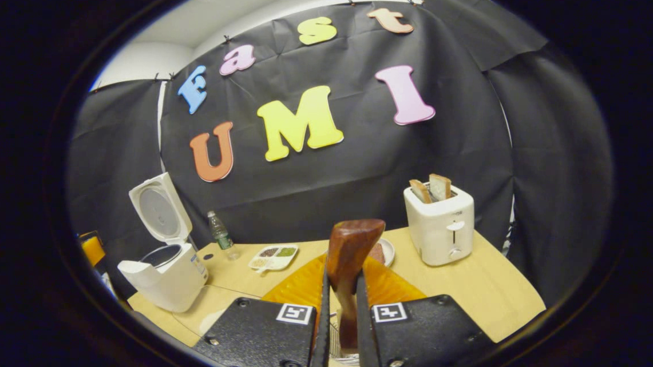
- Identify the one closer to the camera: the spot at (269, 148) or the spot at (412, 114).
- The spot at (412, 114).
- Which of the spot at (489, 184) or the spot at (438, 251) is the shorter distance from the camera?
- The spot at (438, 251).
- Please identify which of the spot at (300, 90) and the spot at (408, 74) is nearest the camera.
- The spot at (408, 74).
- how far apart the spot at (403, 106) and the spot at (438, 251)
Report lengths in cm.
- 60 centimeters.
